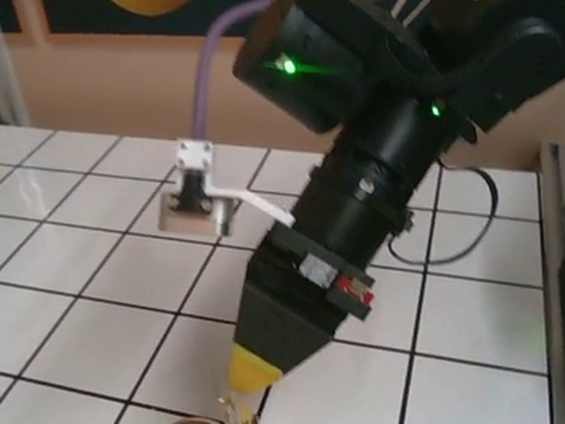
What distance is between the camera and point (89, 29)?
32.85 inches

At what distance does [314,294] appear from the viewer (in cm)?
35.6

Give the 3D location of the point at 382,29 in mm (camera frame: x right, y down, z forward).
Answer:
(48, -88, 320)

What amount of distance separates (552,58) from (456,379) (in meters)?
0.26

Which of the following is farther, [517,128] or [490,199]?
[517,128]

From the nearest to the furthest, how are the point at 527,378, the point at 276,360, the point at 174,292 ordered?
the point at 276,360, the point at 527,378, the point at 174,292

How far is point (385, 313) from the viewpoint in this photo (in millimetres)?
538

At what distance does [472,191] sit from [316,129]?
37.9cm

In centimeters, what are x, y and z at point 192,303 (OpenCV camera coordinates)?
(-8.0, 8.2, 55.7)

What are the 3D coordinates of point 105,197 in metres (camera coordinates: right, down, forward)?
(-0.200, -0.016, 0.708)

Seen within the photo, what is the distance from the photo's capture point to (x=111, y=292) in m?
0.57

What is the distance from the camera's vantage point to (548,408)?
45.2cm

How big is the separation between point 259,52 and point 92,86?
0.61m

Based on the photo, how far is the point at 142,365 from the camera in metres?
0.50

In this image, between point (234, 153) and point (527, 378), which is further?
point (234, 153)

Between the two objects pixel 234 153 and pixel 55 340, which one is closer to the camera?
pixel 55 340

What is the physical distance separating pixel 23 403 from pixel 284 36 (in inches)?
13.53

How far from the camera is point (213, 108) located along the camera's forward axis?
836 mm

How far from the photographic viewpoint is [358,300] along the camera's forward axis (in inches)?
12.96

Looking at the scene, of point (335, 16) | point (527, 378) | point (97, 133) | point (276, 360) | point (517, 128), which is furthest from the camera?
point (97, 133)

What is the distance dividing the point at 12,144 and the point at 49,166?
9.8 cm

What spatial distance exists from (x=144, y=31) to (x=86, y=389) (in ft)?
1.63

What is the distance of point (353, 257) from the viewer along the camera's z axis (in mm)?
353
